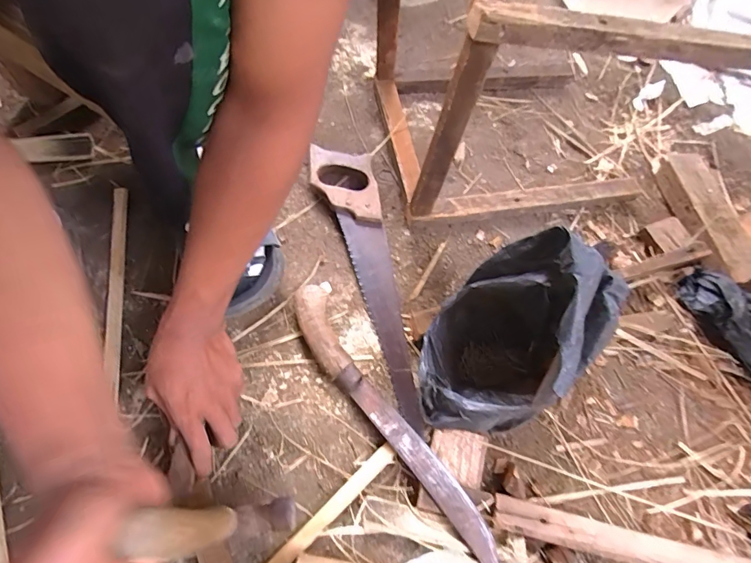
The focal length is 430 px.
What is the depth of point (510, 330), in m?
0.386
